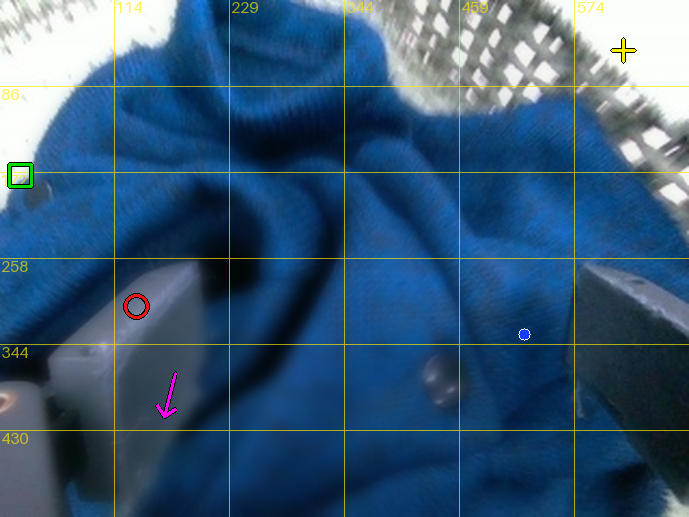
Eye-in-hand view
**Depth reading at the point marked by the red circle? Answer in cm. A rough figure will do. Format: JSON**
{"result_cm": 8}

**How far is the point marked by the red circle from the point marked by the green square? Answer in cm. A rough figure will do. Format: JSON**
{"result_cm": 15}

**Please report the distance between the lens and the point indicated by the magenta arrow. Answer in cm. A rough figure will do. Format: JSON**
{"result_cm": 8}

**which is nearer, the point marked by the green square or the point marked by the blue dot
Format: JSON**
{"result": "point marked by the blue dot"}

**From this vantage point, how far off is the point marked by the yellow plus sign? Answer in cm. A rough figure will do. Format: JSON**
{"result_cm": 21}

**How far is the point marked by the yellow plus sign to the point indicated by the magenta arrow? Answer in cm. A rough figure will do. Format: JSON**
{"result_cm": 23}

